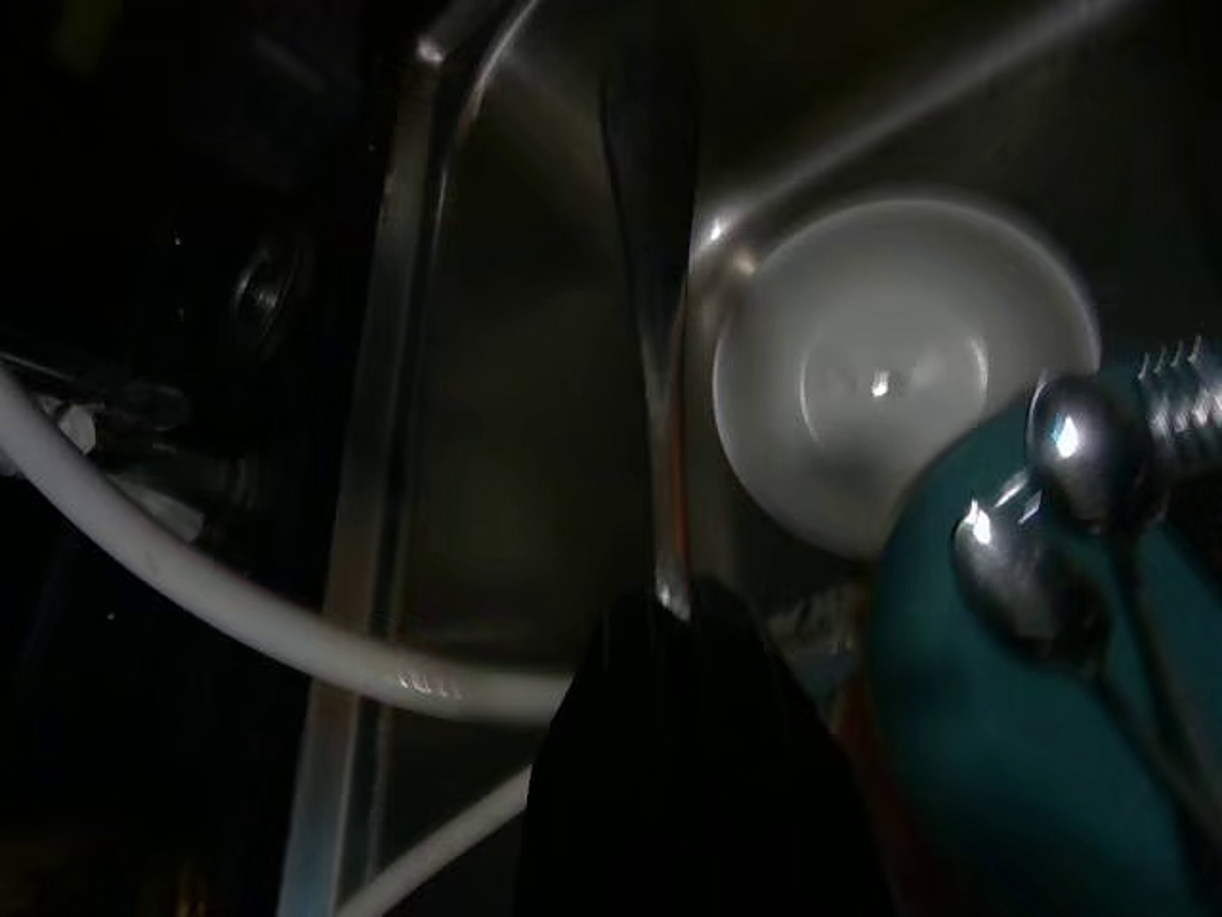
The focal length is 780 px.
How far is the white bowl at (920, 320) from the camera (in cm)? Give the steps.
Physical size ≈ 16.8 cm
Opposite edges: (737, 475), (1029, 229)
Size in pixels = √((1029 − 737)² + (475 − 229)²) = 382 px
Depth = focal length × physical size / size in pixels = 780 × 16.8 / 382 = 34.3 cm
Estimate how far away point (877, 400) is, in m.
0.366
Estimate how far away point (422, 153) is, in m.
0.385
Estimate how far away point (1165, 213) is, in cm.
32.6
